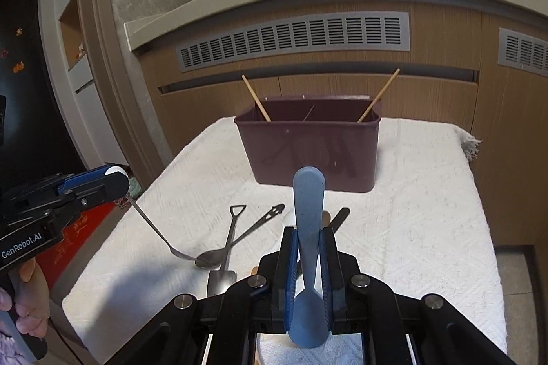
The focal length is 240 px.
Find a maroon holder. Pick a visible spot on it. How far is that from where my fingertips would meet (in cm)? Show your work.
Where the fingertips would meet: at (310, 238), depth ≈ 12.9 cm
Maroon holder: at (319, 132), depth ≈ 28.0 cm
Forward = object depth − fingertip depth = 28.0 − 12.9 = 15.1 cm
Right of the fingertips ≈ 1.2 cm
Down from the fingertips ≈ -8.2 cm
Distance = √(forward² + right² + down²) = √(15.1² + 1.2² + (-8.2)²) = 17.2 cm
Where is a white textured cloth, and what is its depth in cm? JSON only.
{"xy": [417, 231], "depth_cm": 25.4}
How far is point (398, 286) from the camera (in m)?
0.205
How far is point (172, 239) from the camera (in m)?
0.287
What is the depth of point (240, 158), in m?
0.433
